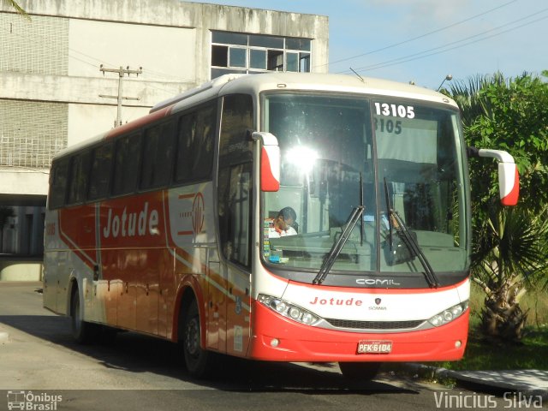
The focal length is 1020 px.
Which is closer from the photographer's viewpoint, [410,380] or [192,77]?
[410,380]

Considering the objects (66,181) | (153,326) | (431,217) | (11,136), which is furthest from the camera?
(11,136)

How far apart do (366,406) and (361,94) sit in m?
3.55

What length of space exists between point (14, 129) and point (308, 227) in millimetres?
32895

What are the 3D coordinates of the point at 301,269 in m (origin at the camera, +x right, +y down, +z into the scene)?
(0.30, 0.68, 10.87)

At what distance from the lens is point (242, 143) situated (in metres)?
11.5

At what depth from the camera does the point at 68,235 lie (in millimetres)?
19109

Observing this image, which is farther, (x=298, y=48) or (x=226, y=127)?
(x=298, y=48)

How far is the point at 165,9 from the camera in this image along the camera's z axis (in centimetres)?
4372

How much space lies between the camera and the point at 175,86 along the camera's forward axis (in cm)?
4369

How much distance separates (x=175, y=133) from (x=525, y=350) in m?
6.74

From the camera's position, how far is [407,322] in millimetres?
11188

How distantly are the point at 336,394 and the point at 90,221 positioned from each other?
7.37m

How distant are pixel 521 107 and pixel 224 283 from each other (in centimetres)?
650

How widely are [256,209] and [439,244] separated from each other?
7.14 feet

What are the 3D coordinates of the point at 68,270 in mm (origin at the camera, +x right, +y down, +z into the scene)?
(-3877, 1217, 19172)

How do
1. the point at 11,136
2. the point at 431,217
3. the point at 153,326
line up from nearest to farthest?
the point at 431,217
the point at 153,326
the point at 11,136

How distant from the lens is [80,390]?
36.9 ft

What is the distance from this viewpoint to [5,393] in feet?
35.8

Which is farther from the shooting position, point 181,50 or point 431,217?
point 181,50

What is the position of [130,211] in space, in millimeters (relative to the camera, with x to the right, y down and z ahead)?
(-2158, 97, 15320)

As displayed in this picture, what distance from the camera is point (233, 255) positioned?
37.7 ft

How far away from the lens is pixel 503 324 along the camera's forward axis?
16.9 meters
